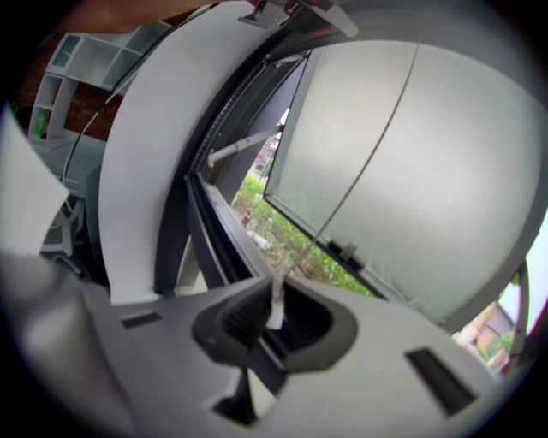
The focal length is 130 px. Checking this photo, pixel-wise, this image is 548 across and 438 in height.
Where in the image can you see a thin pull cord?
(377,145)

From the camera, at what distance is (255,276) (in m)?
0.13

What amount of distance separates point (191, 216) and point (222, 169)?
0.24 metres

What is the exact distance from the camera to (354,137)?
30.1 centimetres

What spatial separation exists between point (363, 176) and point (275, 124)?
392 millimetres

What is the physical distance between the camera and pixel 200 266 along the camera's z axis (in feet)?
0.64

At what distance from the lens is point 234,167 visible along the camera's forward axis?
47.7cm

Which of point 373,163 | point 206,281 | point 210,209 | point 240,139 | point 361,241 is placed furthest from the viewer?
point 240,139

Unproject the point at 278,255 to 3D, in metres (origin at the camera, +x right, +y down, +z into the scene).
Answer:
(0.031, 0.581, 1.791)

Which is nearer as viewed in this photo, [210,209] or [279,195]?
[210,209]

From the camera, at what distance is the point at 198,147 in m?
0.32

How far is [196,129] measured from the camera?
31.8 centimetres

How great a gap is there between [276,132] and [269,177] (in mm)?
184

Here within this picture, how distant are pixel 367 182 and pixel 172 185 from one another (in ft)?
1.96

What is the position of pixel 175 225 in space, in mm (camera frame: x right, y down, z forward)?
(-395, 41, 425)

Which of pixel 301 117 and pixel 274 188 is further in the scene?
pixel 274 188

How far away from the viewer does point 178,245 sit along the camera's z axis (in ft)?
1.55

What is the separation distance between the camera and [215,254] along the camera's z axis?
15.1cm
